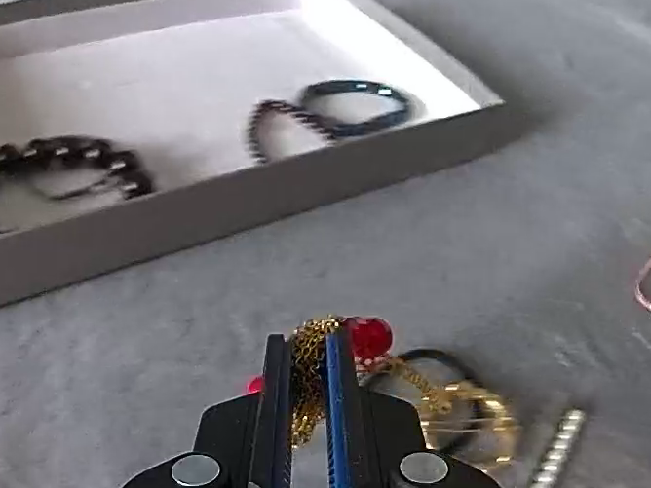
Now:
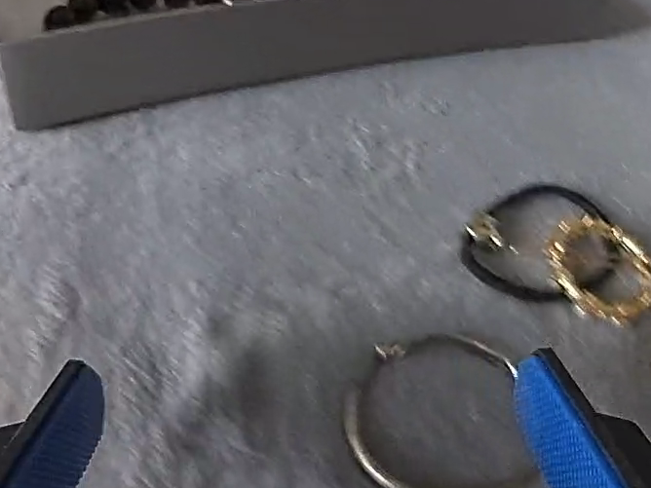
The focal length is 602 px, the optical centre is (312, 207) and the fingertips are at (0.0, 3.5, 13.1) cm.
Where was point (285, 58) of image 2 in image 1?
[172, 236]
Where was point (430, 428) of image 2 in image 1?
out of view
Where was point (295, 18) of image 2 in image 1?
[180, 203]
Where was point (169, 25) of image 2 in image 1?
[61, 228]
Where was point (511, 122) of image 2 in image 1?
[387, 276]
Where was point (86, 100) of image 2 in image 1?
out of view
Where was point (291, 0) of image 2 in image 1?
[176, 188]
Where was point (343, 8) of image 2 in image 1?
[225, 187]
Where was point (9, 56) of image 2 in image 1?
out of view
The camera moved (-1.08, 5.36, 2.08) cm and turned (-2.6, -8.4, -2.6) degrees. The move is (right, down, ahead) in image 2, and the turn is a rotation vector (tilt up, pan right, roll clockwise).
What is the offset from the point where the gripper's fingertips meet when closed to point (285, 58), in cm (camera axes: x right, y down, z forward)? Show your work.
Match in image 1: (172, 236)
Lens distortion: small
Corrected for the turn = (172, 236) rotated by (2.6, 8.4, 2.6) degrees = (262, 204)
Parallax in y = 204 − 58 = 146 px
Pixels from centre = 204 − 207 = -3 px
Depth = (focal length × move down − pixels from centre × move ahead) ÷ parallax = (602 × 5.36 − (-3) × 2.08) ÷ 146 = (3226.72 − (-6.24)) ÷ 146 = 3232.96 ÷ 146 = 22.1 cm
Right of the camera = (x − centre x) × depth ÷ focal length = (285 − 312) × 22.1 ÷ 602 = -1.0 cm
Down from the camera = (y − centre y) × depth ÷ focal length = (58 − 207) × 22.1 ÷ 602 = -5.5 cm
Offset = (right, down, depth) − fingertips = (-1.0, -5.5, 22.1) − (0.0, 3.5, 13.1) = (-1.0, -9.0, 9.0) cm
Would the fingertips close on that exact spot? no
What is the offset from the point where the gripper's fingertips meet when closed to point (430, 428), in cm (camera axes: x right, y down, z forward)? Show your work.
Match in image 1: out of view, so can't triangulate
Depth ≈ 13.3 cm
Right of the camera ≈ 2.8 cm
Down from the camera ≈ 5.2 cm
Offset = (right, down, depth) − fingertips = (2.8, 5.2, 13.3) − (0.0, 3.5, 13.1) = (2.8, 1.7, 0.2) cm
Would the fingertips close on that exact spot? maybe
